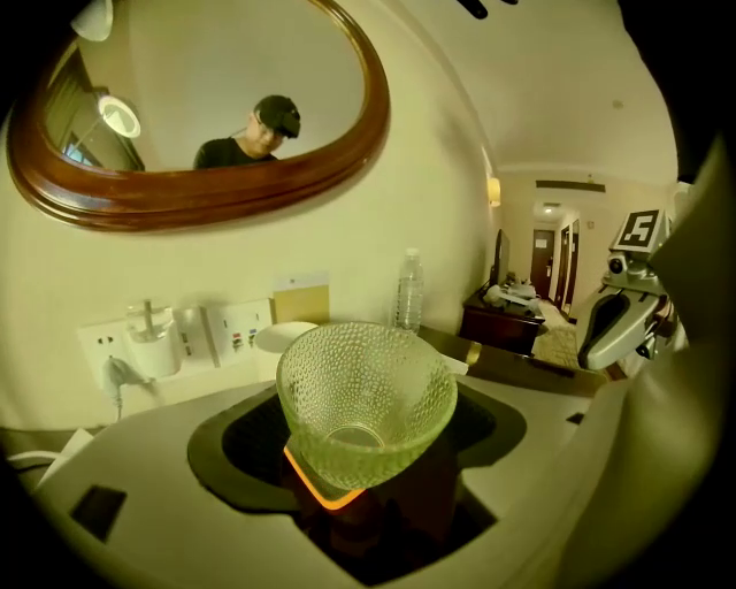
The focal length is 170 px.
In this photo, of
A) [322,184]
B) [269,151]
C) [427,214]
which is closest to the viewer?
[269,151]

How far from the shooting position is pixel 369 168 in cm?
33.7

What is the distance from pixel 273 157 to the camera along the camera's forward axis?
7.58 inches

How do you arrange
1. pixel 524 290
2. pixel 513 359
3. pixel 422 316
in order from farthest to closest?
pixel 524 290 > pixel 422 316 > pixel 513 359

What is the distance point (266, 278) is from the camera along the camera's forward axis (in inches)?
9.19

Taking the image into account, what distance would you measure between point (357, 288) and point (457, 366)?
0.807 ft

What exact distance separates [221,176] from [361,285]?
11.90 inches

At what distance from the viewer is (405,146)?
414 mm

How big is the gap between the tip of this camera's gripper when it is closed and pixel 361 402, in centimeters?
3.8

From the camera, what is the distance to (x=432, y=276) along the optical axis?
2.052 feet

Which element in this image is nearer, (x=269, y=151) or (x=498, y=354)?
(x=269, y=151)

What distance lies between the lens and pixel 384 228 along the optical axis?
0.396 m

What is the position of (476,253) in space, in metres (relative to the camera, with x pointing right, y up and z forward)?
(0.891, 0.299, 1.198)

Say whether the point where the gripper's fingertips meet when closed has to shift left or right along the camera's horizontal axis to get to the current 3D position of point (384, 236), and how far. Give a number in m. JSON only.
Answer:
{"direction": "right", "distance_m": 0.045}

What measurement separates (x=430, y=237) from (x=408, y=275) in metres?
0.267

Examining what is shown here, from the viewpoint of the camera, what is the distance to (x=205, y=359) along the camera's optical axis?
178mm

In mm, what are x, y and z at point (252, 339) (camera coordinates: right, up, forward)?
(-160, -70, 224)

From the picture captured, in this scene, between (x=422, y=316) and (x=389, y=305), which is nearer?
(x=389, y=305)

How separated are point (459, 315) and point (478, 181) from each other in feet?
3.872

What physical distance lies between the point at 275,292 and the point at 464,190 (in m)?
1.109

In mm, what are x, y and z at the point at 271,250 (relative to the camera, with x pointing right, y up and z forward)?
(-132, 61, 233)

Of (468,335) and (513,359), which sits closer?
(513,359)

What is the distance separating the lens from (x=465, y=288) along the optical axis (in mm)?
1033

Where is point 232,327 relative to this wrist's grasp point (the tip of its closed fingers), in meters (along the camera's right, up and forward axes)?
(-0.184, 0.005, 0.093)

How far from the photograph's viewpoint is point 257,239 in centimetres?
21.6

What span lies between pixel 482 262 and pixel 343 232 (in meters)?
1.636

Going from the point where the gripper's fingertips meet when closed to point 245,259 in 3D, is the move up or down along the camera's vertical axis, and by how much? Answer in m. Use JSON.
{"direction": "up", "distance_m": 0.098}
